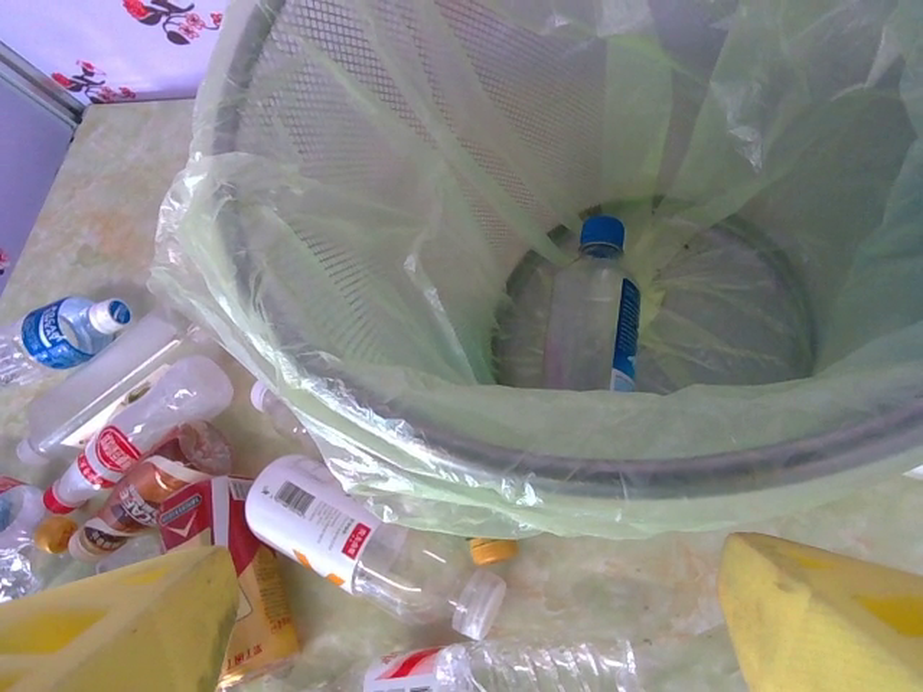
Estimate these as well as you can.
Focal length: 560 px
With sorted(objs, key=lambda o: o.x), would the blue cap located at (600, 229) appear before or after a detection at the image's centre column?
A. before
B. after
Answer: B
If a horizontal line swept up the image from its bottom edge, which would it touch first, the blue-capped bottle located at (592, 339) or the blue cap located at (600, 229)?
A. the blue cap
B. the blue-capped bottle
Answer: B
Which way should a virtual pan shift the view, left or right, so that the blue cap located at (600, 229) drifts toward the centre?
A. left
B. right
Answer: B
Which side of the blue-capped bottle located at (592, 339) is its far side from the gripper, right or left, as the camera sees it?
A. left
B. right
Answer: B
